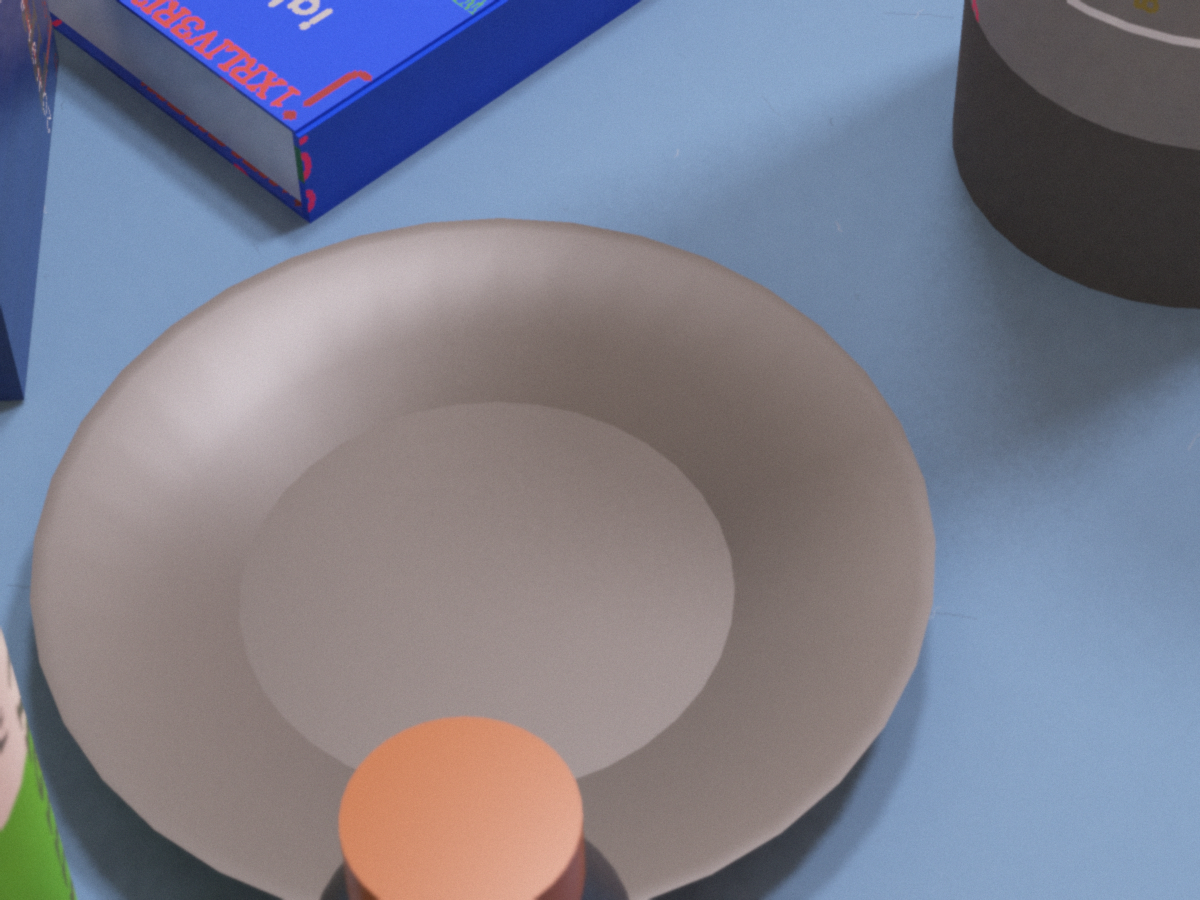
<question>How far is the plate at pixel x=484, y=546 from me, looking through this camera? Answer in millimetres. Just the number.</question>
<answer>513</answer>
<question>What depth would a depth sensor at the camera report for the spot at pixel x=103, y=535? Answer in millimetres. Just the number.</question>
<answer>503</answer>
<question>Can you tell how far the spot at pixel x=200, y=370 is from the camera? Answer in millimetres. Just the number.</question>
<answer>526</answer>
<question>I'd like to know the distance between the spot at pixel x=152, y=578 and the plate at pixel x=484, y=546. Answer in millimetres. Just the number.</question>
<answer>56</answer>
